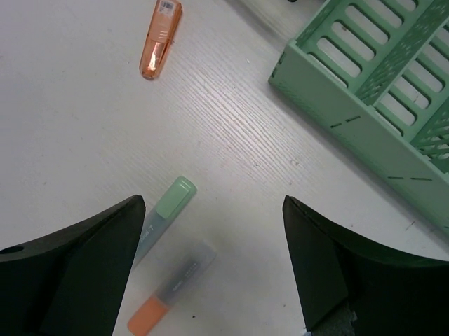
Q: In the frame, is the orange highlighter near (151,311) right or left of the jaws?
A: Left
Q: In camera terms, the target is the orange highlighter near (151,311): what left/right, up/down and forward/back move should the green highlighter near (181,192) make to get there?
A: Left: 3.1 centimeters, down: 12.4 centimeters, back: 0.2 centimeters
